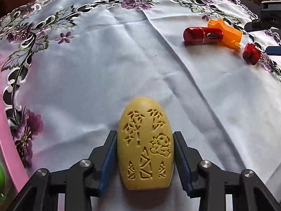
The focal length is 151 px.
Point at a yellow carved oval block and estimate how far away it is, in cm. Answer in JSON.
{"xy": [145, 145], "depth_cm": 9.5}
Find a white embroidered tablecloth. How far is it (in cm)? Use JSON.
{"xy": [123, 60], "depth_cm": 17.1}
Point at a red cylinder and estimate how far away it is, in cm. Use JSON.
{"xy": [202, 35], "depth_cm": 19.3}
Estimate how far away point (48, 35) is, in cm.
18.2
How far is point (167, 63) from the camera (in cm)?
17.7
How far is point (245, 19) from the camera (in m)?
0.295
